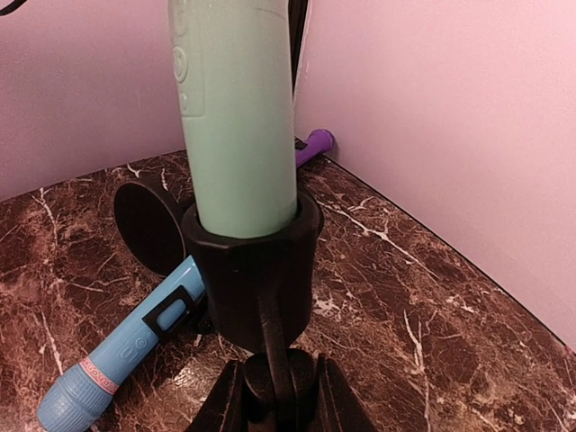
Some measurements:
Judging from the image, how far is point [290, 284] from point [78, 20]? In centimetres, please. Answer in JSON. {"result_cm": 51.3}
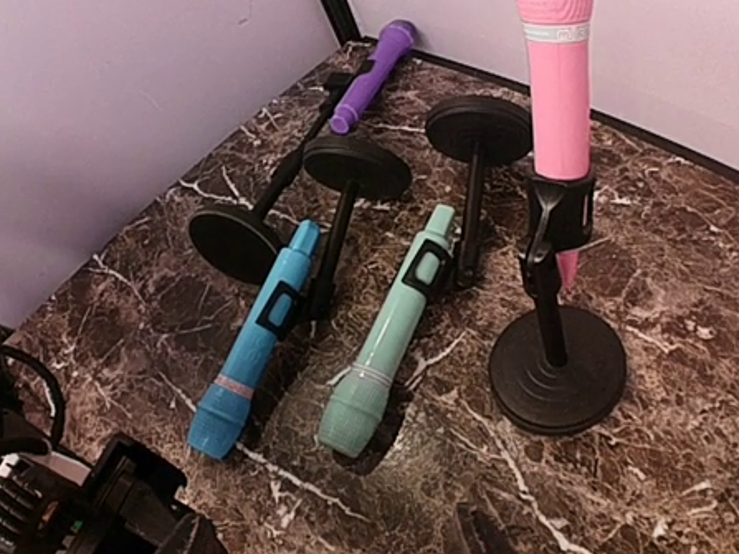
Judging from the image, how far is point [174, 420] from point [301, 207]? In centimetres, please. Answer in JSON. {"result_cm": 27.7}
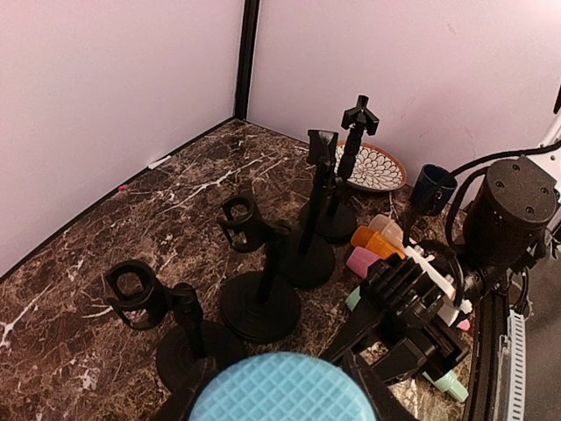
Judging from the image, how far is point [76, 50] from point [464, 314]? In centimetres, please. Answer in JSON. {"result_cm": 59.8}
